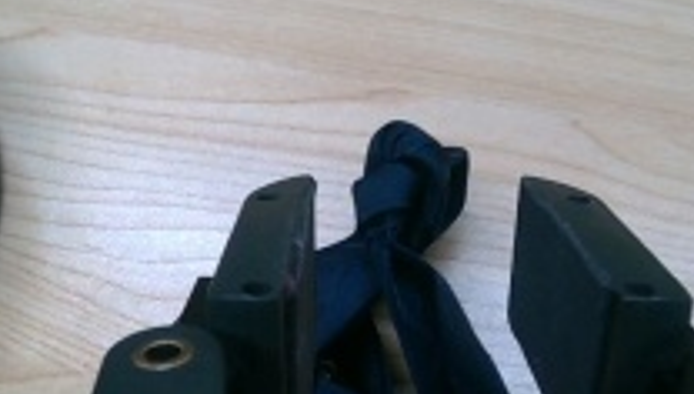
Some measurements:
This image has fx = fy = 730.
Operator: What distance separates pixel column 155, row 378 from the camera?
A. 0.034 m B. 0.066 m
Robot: B
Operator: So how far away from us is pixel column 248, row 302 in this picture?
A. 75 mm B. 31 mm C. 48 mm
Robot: A
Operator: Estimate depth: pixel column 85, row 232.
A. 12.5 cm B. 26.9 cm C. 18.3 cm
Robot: C
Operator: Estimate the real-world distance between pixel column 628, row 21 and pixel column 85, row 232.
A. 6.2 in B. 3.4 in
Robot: A
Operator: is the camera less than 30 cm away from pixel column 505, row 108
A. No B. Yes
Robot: B
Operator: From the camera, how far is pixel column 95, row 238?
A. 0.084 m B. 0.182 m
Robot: B
